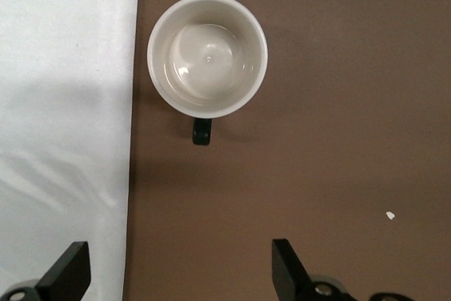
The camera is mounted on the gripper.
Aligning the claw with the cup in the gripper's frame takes 1 inch right and 5 inches up.
